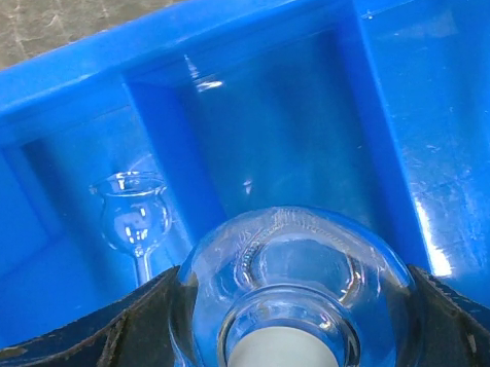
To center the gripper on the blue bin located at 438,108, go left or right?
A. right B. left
A
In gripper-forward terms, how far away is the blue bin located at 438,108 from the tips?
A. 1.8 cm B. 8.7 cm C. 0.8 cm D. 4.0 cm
B
